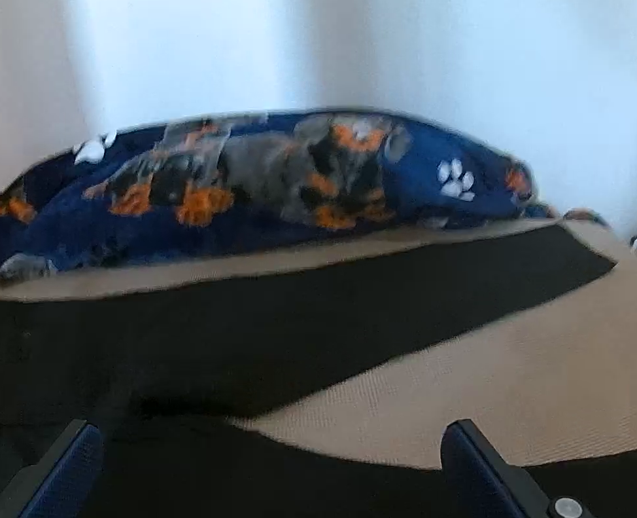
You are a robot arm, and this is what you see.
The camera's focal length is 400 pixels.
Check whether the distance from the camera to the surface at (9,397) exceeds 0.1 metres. Yes
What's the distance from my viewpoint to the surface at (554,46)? 0.548 metres
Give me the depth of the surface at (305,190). 0.502 metres
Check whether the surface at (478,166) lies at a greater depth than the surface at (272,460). Yes
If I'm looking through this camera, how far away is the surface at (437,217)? 0.556 metres
